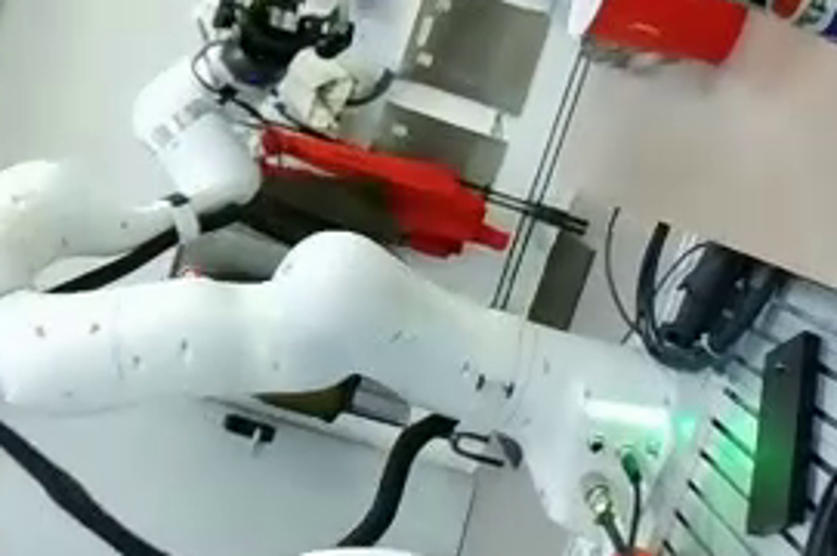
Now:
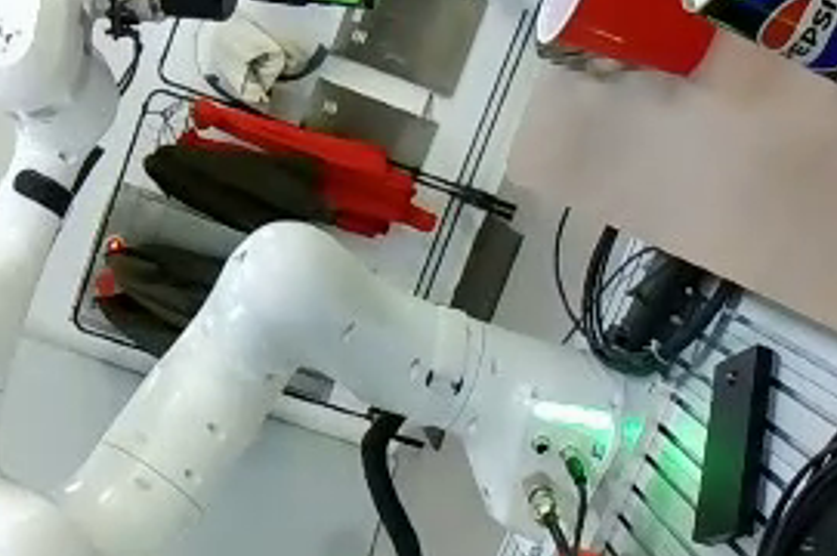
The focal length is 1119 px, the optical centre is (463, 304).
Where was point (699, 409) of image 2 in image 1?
[751, 400]
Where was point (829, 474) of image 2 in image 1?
out of view
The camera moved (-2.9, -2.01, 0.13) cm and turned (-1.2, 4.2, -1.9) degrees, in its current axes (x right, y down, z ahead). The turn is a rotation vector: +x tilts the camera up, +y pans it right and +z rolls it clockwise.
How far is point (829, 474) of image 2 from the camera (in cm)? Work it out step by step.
In image 1: out of view, so can't triangulate
Estimated depth ≈ 68.7 cm
